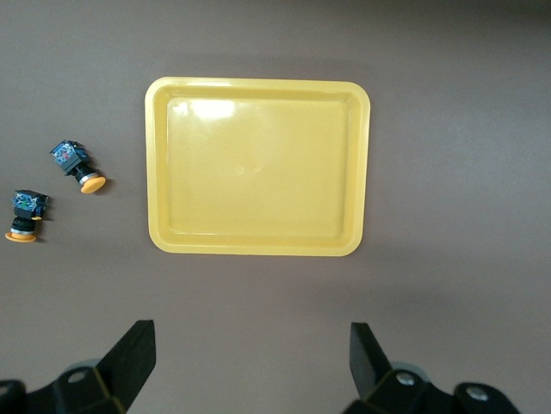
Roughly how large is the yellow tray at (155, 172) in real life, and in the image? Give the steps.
True size ≈ 33.4 cm
Edge pixels: (146, 164), (366, 170)
Size in the image = √((366 - 146)² + (170 - 164)²) = 220 px
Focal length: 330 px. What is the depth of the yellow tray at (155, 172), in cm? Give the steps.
Distance from the camera = focal length · true size / size in the image = 330 · 33.4 / 220 = 50.1 cm
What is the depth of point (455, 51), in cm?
50.9
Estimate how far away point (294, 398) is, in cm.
59.2
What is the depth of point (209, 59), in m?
0.507
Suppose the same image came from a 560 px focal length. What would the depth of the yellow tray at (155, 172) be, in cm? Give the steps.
Distance from the camera = focal length · true size / size in the image = 560 · 33.4 / 220 = 85.0 cm
